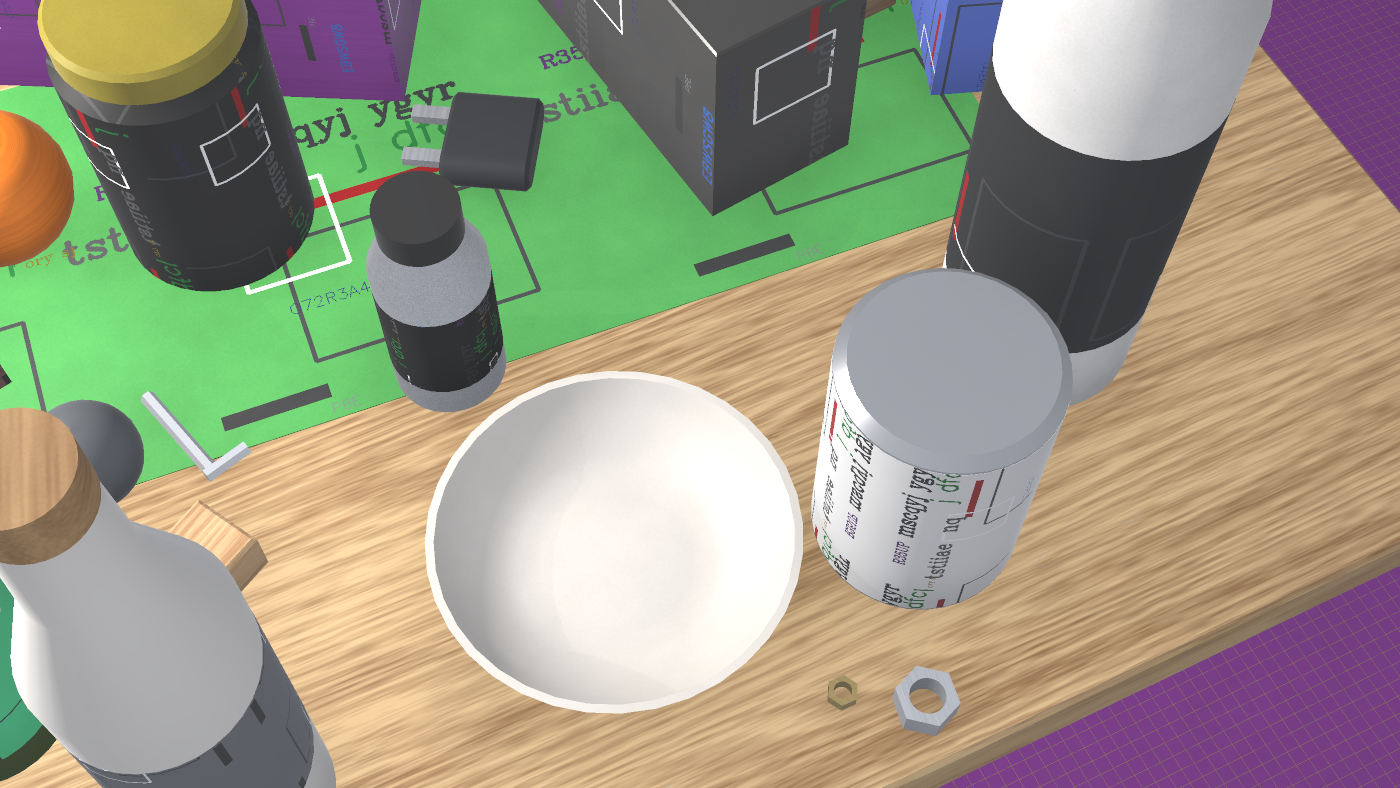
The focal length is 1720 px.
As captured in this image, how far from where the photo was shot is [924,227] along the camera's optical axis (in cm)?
68.6

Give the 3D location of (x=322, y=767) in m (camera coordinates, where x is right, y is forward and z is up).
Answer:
(-0.120, 0.548, -0.119)

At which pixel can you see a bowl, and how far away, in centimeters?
(614, 542), 61.1 centimeters

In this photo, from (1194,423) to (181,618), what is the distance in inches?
15.09

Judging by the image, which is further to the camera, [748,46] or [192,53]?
[748,46]

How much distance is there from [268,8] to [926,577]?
0.34 meters

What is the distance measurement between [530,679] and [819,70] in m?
0.25

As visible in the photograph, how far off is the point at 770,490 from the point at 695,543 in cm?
3.4

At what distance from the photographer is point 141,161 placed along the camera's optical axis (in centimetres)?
59.1

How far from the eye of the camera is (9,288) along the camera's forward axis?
2.191 ft

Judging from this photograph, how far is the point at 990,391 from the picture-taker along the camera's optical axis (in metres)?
0.52

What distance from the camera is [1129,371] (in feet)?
2.14

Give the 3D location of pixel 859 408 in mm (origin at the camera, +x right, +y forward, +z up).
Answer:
(48, 518, -4)

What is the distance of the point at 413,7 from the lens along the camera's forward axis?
0.73 metres

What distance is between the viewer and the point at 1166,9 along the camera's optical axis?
0.47m

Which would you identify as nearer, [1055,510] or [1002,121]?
[1002,121]

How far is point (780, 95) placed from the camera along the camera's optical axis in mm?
648
